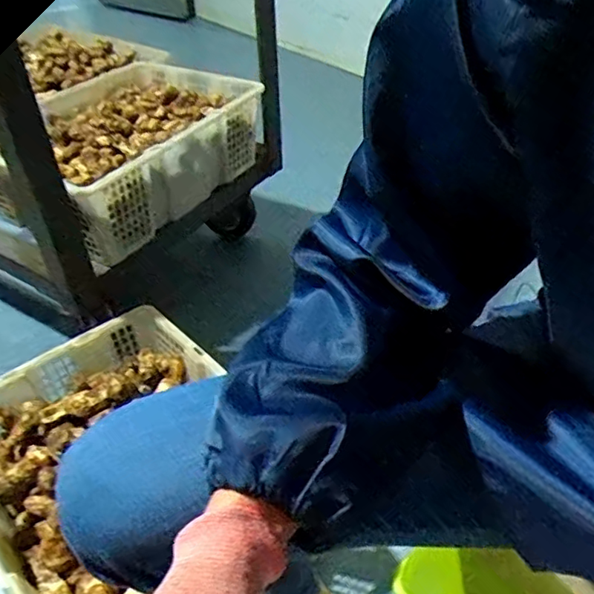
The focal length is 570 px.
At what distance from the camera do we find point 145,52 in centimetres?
131.2

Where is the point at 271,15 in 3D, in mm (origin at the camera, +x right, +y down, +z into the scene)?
(-47, -517, 1048)

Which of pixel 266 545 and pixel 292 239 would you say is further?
pixel 292 239

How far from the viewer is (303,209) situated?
1.426 m

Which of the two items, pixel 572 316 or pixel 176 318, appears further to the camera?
pixel 176 318

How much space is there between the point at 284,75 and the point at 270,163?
180 millimetres

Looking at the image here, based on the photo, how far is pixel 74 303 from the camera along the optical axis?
37.95 inches

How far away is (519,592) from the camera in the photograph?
20.93 inches

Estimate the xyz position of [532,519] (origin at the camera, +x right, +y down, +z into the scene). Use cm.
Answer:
(14.6, 13.8, 35.3)

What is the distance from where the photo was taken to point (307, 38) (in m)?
1.249

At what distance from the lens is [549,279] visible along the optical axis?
27.0cm

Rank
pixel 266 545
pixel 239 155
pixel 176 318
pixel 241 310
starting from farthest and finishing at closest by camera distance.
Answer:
pixel 241 310, pixel 176 318, pixel 239 155, pixel 266 545

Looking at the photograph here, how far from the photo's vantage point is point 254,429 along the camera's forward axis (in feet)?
0.925

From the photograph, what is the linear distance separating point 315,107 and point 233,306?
510 mm

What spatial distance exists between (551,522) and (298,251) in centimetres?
22.7

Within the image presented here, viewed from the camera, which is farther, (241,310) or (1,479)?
(241,310)

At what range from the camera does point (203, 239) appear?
114.5 centimetres

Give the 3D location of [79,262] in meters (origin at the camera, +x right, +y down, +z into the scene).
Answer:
(-0.343, -0.054, 0.896)

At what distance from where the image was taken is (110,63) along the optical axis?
1.222m

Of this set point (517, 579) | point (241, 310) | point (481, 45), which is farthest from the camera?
point (241, 310)

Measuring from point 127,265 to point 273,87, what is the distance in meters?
0.471

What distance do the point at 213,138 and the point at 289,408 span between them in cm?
80.9

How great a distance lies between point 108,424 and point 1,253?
80.6 centimetres
